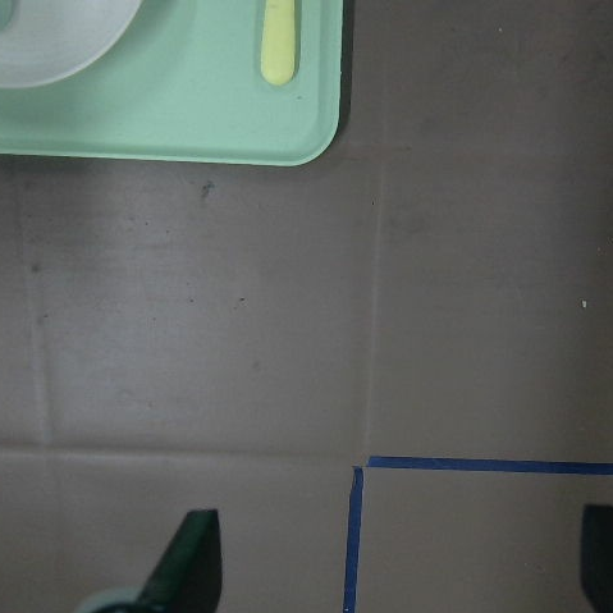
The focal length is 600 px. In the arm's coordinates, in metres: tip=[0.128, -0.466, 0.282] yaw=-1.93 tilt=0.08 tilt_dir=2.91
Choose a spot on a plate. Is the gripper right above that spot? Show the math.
Plate: pixel (50, 39)
Going straight down, the gripper lands at: (365, 311)
Gap right in the picture: about -0.205 m
Gap up in the picture: about 0.191 m
Picture right, in the arm's axes = (cos(yaw), sin(yaw)) = (cos(-1.93), sin(-1.93)) = (-0.352, -0.936)
Picture up, in the arm's axes = (-sin(yaw), cos(yaw)) = (0.936, -0.352)
Move = gap right * picture right + gap up * picture up = -0.205 * (-0.352, -0.936) + 0.191 * (0.936, -0.352) = (0.251, 0.125) m
New position = tip + move = (0.128, -0.466) + (0.251, 0.125) = (0.379, -0.341) m
Length of the move = sqrt(0.251^2 + 0.125^2) = 0.280 m
Lined up (within 0.02 m)? 0.280 >= 0.02, so no
